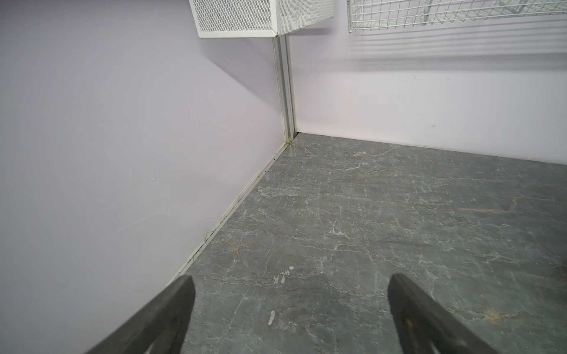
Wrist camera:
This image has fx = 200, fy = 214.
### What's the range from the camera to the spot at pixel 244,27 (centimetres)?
29.0 centimetres

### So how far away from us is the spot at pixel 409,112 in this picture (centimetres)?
51.7 centimetres

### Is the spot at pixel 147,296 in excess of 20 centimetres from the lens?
yes

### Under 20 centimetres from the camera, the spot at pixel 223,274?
no

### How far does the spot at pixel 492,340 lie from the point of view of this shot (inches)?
8.8 inches

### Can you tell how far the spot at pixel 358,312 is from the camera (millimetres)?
261 millimetres

